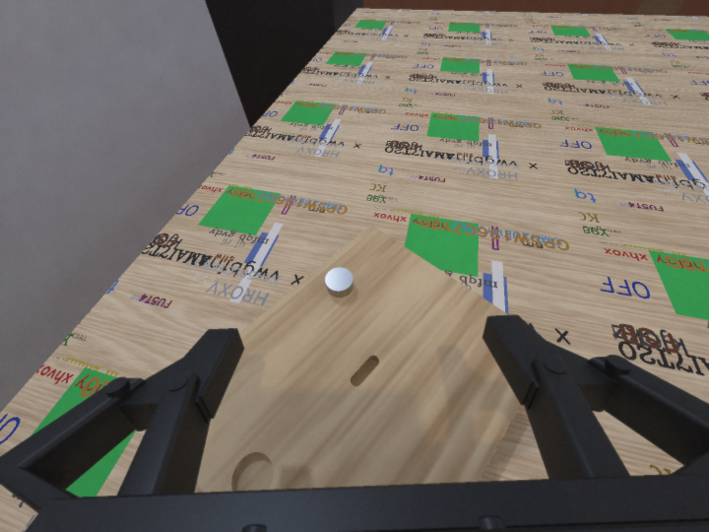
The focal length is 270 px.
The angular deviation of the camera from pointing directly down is 35°.
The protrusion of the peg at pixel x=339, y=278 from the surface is 0.8 cm.
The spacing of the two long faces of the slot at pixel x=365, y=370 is 0.5 cm.
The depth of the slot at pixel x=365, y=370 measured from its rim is 0.7 cm.
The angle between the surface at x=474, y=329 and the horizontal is 0°.
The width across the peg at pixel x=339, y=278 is 1.5 cm.
